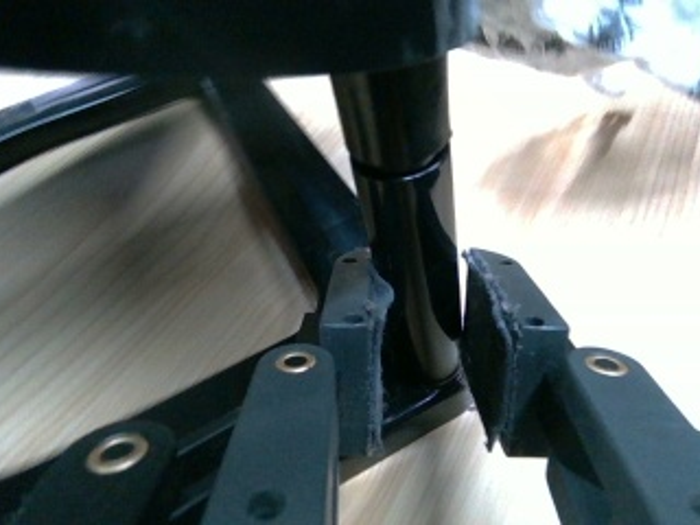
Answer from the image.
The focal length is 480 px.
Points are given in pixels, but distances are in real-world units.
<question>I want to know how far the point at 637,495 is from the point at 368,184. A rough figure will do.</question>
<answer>53 mm</answer>
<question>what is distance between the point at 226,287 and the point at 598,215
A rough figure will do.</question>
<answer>131 mm</answer>
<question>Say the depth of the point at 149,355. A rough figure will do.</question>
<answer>154 mm</answer>
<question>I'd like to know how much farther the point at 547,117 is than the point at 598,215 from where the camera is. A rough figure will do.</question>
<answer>42 mm</answer>
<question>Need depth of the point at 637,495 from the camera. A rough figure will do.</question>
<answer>45 mm</answer>
